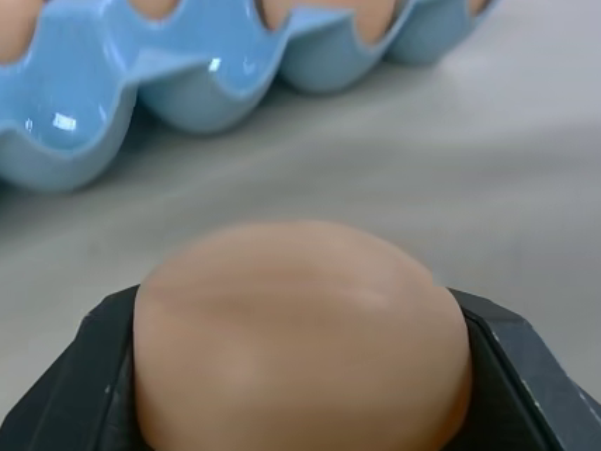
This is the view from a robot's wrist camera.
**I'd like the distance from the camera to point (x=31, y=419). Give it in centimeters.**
~5.9 cm.

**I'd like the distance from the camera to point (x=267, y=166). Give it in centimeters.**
~15.7 cm.

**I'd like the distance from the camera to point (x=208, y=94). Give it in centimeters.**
~14.7 cm.

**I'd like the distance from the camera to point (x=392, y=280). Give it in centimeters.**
~7.6 cm.

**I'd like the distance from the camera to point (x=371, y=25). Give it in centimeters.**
~16.2 cm.

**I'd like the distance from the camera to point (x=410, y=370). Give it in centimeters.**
~6.8 cm.

